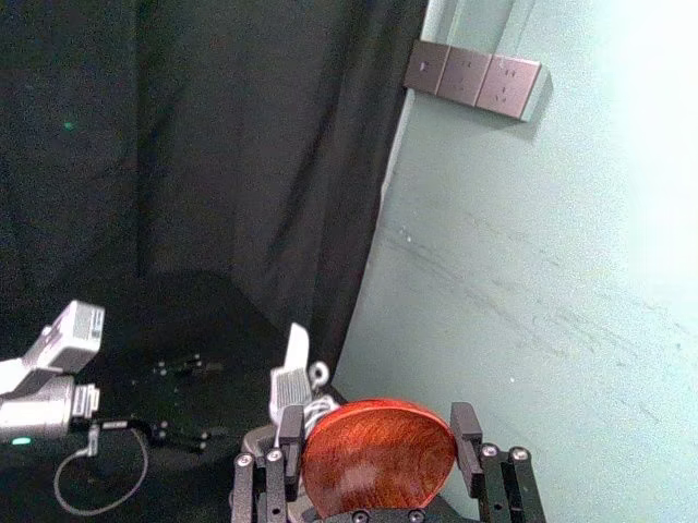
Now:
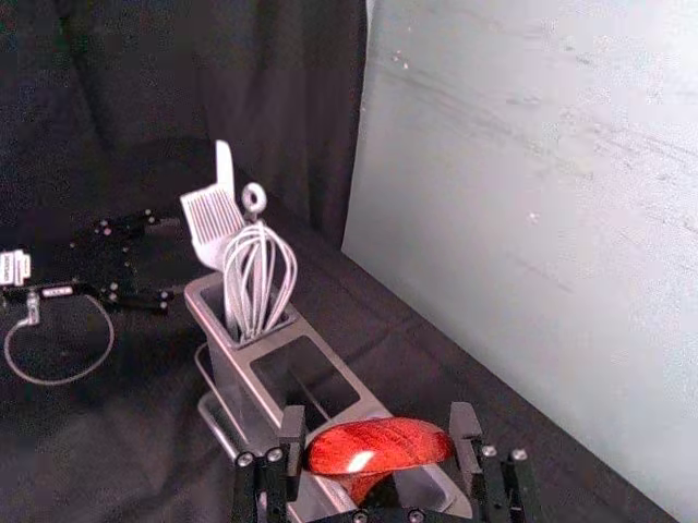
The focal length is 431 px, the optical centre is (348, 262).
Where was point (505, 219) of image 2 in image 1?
[488, 379]
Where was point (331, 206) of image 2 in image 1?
[327, 344]
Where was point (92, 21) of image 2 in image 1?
[161, 180]
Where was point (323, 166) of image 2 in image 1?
[326, 308]
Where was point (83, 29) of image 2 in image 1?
[152, 186]
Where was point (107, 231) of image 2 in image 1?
[163, 372]
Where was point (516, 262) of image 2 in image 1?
[496, 419]
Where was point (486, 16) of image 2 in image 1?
[478, 216]
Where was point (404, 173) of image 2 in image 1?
[398, 325]
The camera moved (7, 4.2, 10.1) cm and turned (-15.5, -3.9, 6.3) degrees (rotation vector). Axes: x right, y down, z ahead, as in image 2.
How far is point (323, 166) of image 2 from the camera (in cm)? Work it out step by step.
Match in image 1: (326, 308)
Lens distortion: small
Corrected for the turn = (326, 308) rotated by (15.5, 3.9, -6.3) degrees = (354, 191)
Parallax in x = 354 - 323 = 31 px
Pixels from centre = 354 - 348 = 6 px
Depth = (focal length * move right - pixels from centre * move ahead) / parallax = (431 * 7 - 6 * 10.1) / 31 = (3017 - 60.6) / 31 = 2956.4 / 31 = 95.4 cm
